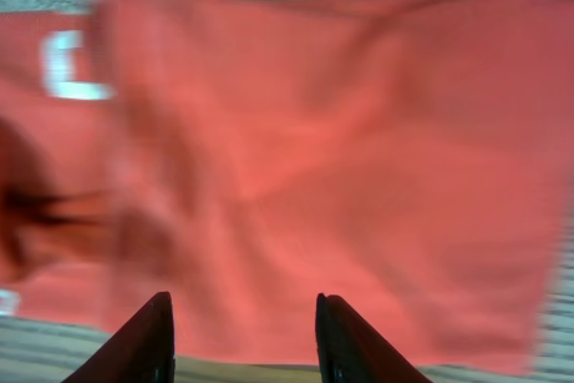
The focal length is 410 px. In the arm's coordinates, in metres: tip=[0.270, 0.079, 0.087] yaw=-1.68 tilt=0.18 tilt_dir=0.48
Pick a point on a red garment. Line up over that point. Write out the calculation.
Red garment: pixel (328, 147)
Going straight down, the gripper lands at: (276, 182)
Gap right in the image ≈ 0.022 m
Gap up in the image ≈ 0.018 m
Image right, in the arm's axes = (cos(yaw), sin(yaw)) = (cos(-1.68), sin(-1.68)) = (-0.109, -0.994)
Image up, in the arm's axes = (-sin(yaw), cos(yaw)) = (0.994, -0.109)
Move = gap right · image right + gap up · image up = 0.022 · (-0.109, -0.994) + 0.018 · (0.994, -0.109) = (0.015, -0.024) m
Goal = tip + move = (0.270, 0.079) + (0.015, -0.024) = (0.285, 0.055) m
Length of the move = √(0.015² + (-0.024)²) = 0.028 m
Already lined up (within 0.02 m)? 0.028 ≥ 0.02, so no
